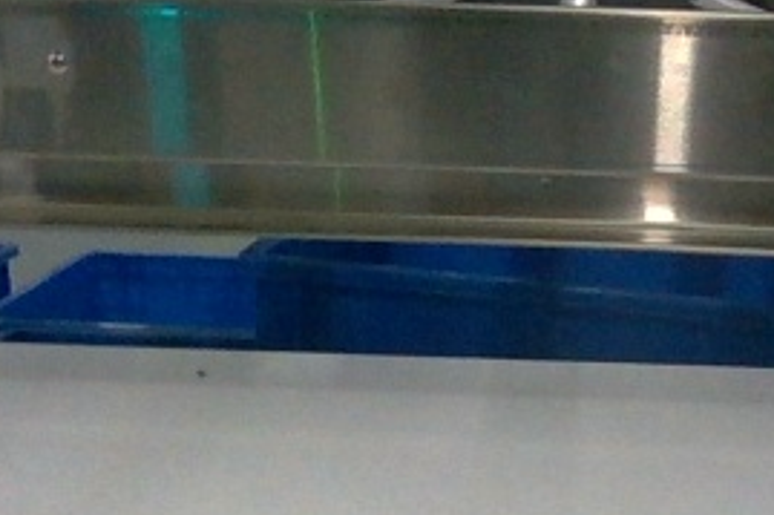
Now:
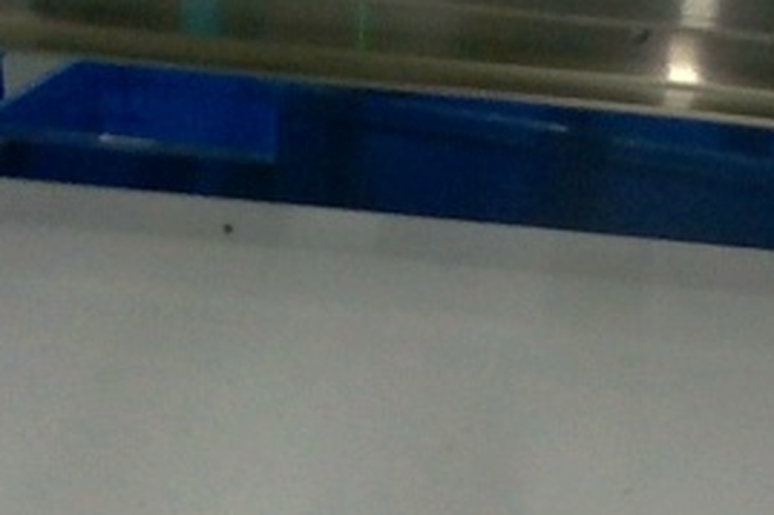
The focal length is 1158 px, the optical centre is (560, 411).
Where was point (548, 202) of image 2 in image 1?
[507, 349]
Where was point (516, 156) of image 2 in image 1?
[475, 308]
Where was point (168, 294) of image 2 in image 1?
[146, 429]
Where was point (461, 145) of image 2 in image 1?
[425, 301]
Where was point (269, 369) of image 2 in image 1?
[234, 486]
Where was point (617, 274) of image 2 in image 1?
[550, 392]
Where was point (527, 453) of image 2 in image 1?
out of view
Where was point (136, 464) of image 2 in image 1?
out of view
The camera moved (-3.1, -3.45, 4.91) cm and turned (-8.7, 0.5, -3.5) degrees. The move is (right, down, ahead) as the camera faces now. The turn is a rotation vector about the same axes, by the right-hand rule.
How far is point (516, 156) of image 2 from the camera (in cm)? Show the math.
Same point in image 1: (475, 308)
Lens distortion: small
Corrected for the turn = (475, 308) rotated by (8.7, -0.5, 3.5) degrees = (475, 121)
Parallax in x = 475 - 516 = -41 px
Pixels from centre = 475 - 560 = -85 px
Depth = (focal length * move right - pixels from centre * move ahead) / parallax = (1158 * (-3.1) - (-85) * 4.91) / (-41) = (-3589.8 - (-417.35)) / (-41) = -3172.45 / (-41) = 77.4 cm
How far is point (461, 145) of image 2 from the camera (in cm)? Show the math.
Same point in image 1: (425, 301)
Lens distortion: small
Corrected for the turn = (425, 301) rotated by (8.7, -0.5, 3.5) degrees = (424, 111)
Parallax in x = 424 - 461 = -37 px
Pixels from centre = 424 - 560 = -136 px
Depth = (focal length * move right - pixels from centre * move ahead) / parallax = (1158 * (-3.1) - (-136) * 4.91) / (-37) = (-3589.8 - (-667.76)) / (-37) = -2922.04 / (-37) = 79.0 cm
